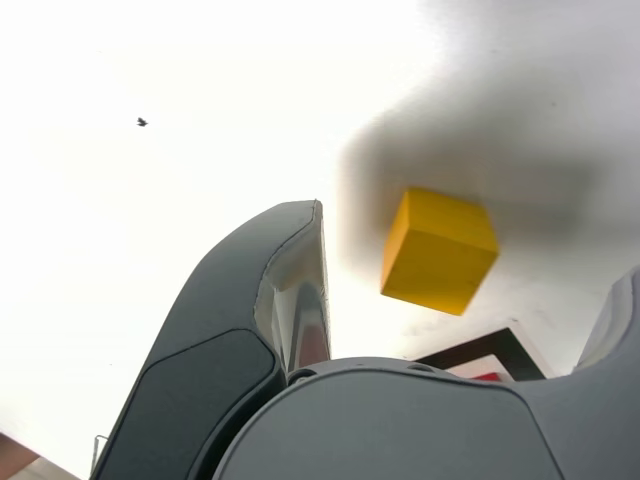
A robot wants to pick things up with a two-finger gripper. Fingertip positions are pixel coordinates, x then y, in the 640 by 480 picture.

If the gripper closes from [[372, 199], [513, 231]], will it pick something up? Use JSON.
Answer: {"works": true}

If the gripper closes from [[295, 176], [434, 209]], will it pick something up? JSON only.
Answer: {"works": false, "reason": "finger_hits_object"}

